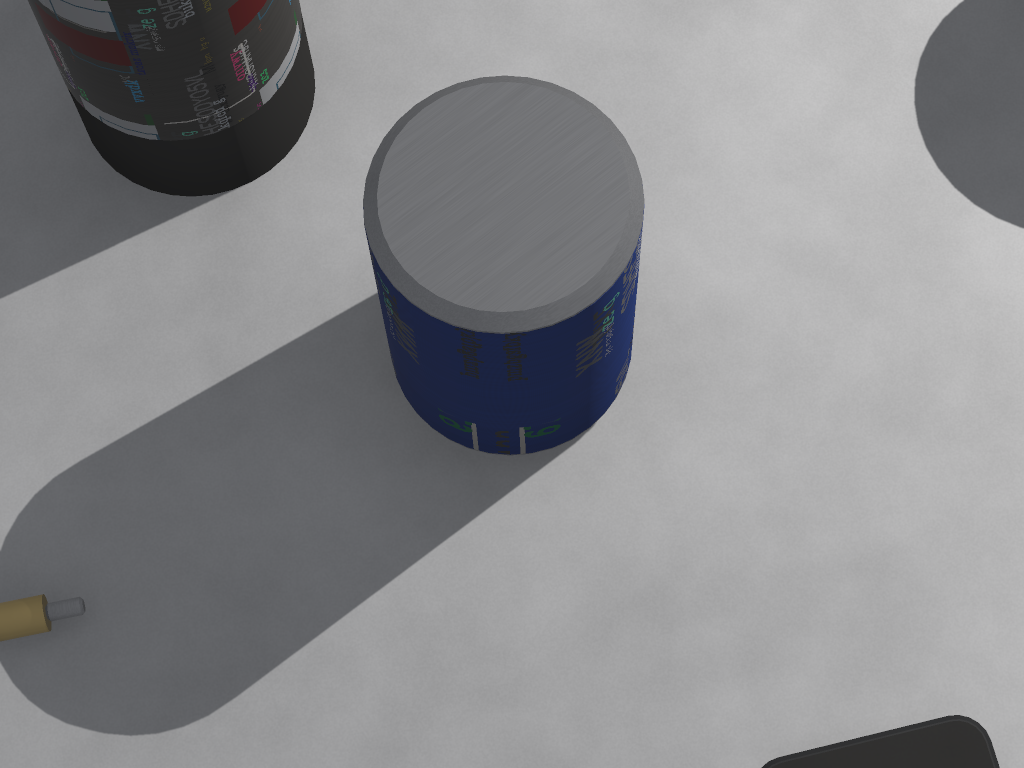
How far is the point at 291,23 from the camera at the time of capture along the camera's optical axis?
2.140 feet

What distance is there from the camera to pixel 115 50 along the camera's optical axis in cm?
60.7

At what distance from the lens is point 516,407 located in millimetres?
620

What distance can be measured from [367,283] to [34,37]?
14.1cm

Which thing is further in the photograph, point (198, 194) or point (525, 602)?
point (198, 194)

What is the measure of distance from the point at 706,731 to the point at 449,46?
0.776 ft

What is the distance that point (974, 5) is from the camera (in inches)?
28.11

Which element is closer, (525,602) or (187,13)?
(187,13)

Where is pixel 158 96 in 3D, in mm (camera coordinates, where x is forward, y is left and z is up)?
(632, 102, 83)

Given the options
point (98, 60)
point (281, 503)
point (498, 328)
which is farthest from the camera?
point (281, 503)

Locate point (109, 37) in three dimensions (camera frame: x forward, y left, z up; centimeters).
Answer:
(60.0, 11.0, 9.5)

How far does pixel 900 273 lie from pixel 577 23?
133 millimetres

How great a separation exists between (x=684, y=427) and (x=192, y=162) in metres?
0.171

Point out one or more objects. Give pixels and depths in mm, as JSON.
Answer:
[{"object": "plug", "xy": [35, 615], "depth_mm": 639}]

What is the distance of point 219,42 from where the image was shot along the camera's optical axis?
0.615m

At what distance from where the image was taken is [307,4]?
719 mm

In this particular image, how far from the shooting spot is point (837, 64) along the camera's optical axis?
708mm

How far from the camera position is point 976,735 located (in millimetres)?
625
